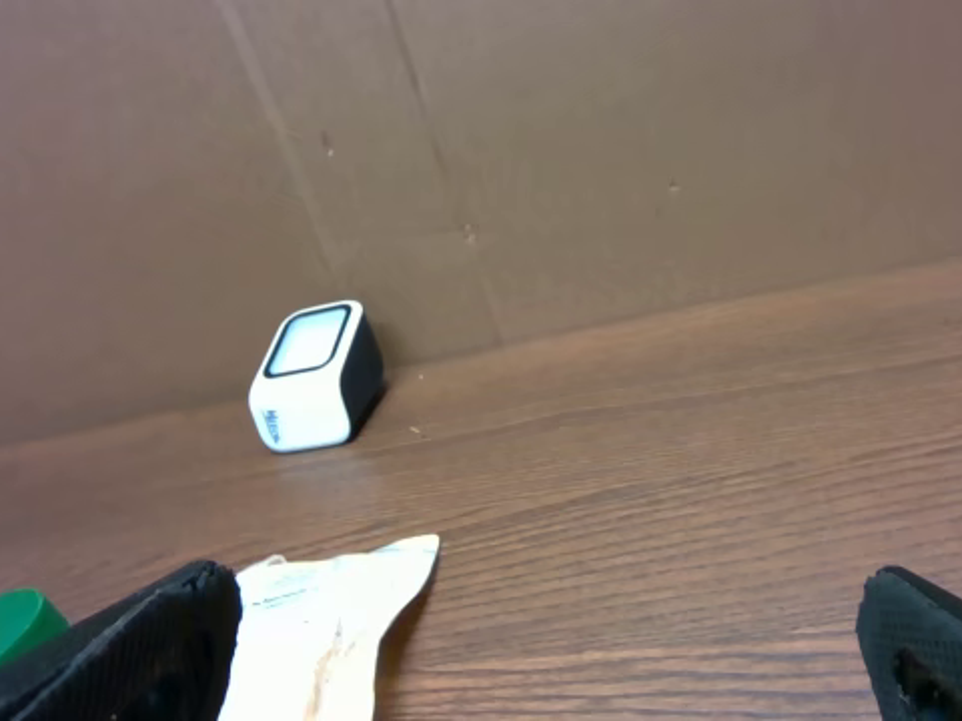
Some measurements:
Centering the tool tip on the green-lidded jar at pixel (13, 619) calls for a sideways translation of 10.0 in to the left.
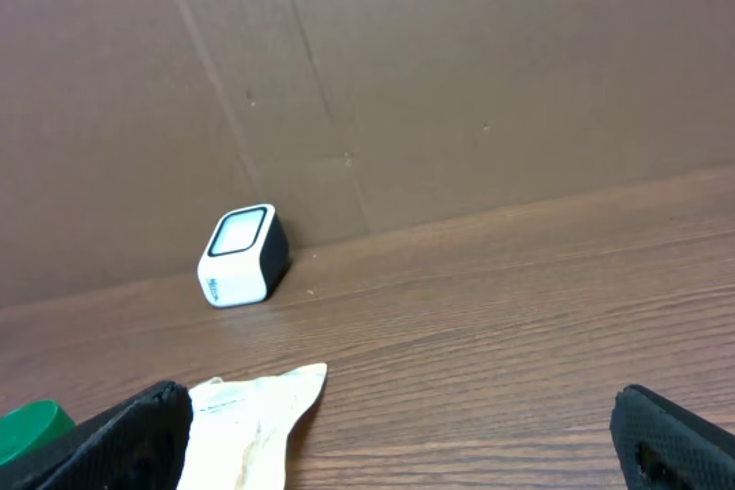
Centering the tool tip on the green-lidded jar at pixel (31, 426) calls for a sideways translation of 10.0 in to the left.
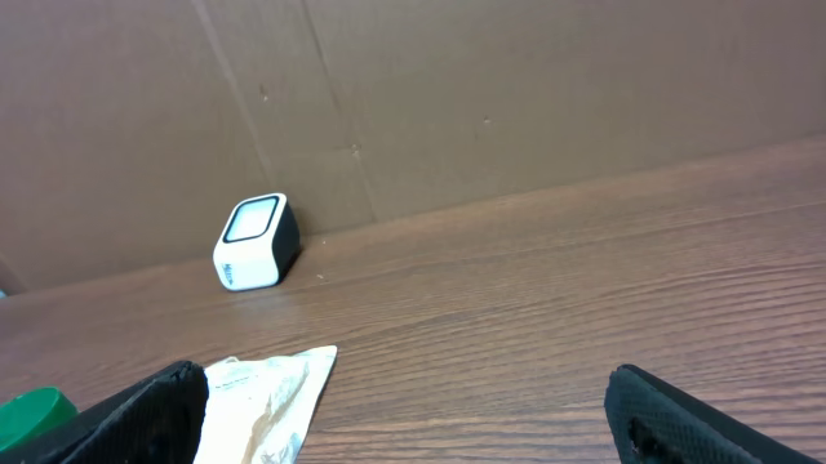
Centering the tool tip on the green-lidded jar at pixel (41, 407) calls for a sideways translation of 10.3 in to the left.
